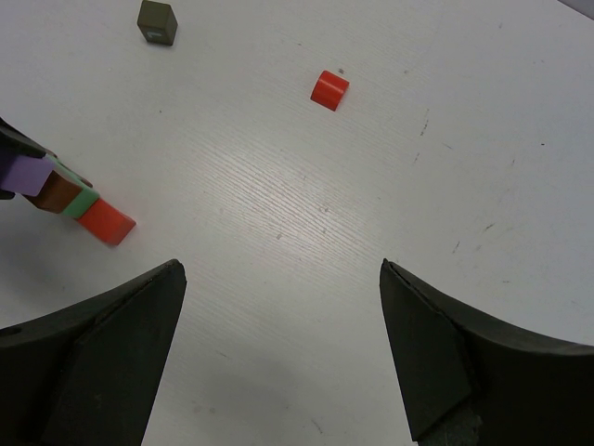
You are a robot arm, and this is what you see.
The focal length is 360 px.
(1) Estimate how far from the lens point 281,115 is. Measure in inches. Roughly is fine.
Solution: 16 in
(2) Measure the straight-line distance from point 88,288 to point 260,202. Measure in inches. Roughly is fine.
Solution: 8 in
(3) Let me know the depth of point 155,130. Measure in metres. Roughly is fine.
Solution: 0.38 m
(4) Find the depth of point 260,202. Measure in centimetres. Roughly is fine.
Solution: 38 cm
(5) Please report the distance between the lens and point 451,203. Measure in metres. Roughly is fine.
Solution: 0.39 m
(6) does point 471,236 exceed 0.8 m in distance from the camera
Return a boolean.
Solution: false
